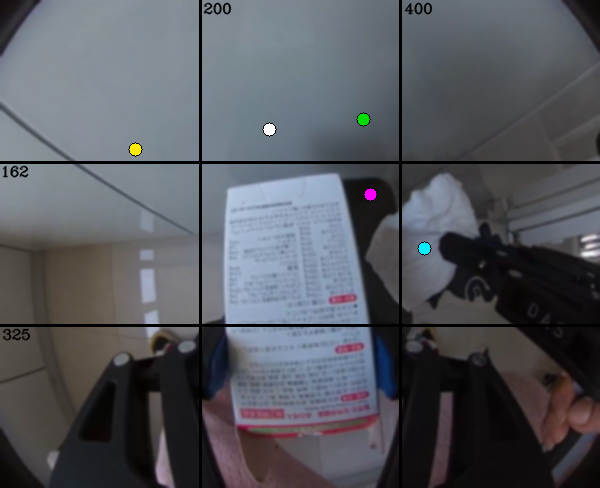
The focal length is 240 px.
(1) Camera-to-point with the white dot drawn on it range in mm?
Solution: 157mm
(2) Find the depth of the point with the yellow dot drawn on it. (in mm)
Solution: 146mm
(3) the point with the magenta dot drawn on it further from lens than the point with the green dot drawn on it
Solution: Yes
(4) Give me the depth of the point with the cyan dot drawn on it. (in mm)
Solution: 139mm
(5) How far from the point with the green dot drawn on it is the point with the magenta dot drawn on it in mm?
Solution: 153mm
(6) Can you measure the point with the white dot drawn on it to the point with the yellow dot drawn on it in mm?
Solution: 112mm
